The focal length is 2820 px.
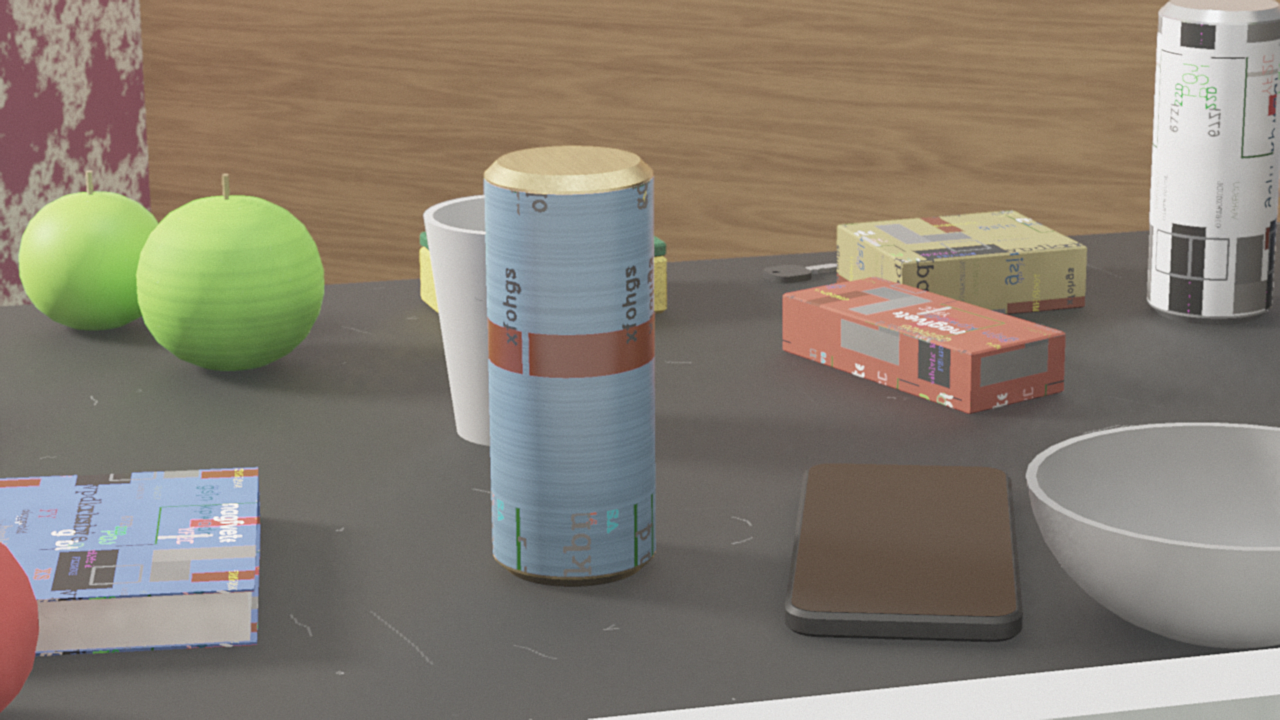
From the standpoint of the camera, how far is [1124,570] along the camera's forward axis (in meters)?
0.820

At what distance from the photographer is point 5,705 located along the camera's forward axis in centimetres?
78.0

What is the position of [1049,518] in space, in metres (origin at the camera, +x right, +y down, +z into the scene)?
(0.122, 0.047, 0.842)

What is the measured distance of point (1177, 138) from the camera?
1.182m

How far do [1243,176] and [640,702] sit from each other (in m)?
0.480

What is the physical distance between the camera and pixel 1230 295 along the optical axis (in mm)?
1191

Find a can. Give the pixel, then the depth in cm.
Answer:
[1215,161], 117.6 cm

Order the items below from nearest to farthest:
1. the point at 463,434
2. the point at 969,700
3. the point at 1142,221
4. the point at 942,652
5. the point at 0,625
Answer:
the point at 969,700, the point at 0,625, the point at 942,652, the point at 463,434, the point at 1142,221

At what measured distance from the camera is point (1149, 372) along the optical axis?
113.0 centimetres

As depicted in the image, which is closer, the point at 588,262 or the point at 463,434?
the point at 588,262

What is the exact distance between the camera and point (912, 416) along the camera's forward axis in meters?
1.075

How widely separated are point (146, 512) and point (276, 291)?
20.9 centimetres

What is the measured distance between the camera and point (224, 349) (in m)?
1.115

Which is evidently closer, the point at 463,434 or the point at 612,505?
the point at 612,505

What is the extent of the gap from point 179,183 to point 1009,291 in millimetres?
4092

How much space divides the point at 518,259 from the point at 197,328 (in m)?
0.276

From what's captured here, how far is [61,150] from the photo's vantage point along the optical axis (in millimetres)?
4938

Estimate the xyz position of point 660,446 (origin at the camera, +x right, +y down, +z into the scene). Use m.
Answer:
(0.008, 0.032, 1.041)
